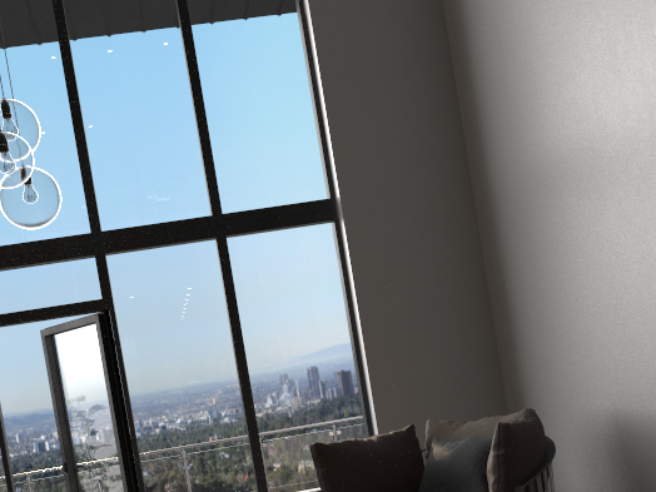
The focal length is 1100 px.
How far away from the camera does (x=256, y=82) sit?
814 cm

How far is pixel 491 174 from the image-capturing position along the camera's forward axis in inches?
297

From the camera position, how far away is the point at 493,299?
7809mm

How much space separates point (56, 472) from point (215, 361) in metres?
17.8

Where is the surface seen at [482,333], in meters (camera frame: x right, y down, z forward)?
(1.10, 0.63, 7.85)

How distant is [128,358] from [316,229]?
5.39ft

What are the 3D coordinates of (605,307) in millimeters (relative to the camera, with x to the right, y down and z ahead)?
(1489, 335, 5944)

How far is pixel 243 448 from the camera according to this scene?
25.4ft

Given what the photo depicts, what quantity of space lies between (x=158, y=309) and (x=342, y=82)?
2.06 metres

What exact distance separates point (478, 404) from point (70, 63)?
373 cm

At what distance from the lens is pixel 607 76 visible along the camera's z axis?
563cm

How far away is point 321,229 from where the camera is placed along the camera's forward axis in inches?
317

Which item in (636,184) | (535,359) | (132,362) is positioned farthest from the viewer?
(132,362)

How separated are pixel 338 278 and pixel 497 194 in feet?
4.34

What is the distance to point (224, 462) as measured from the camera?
7.71 meters

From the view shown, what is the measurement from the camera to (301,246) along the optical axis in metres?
8.02

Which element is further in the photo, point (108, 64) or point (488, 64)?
point (108, 64)

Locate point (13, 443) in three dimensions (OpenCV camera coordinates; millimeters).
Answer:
(-7134, 4448, 24289)

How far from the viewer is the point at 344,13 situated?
802 centimetres

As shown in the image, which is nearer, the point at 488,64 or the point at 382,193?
the point at 488,64

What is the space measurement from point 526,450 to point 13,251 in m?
3.89

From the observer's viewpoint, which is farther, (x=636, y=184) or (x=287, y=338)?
(x=287, y=338)

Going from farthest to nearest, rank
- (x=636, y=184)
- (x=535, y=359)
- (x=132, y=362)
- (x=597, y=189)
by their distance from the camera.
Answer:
(x=132, y=362)
(x=535, y=359)
(x=597, y=189)
(x=636, y=184)
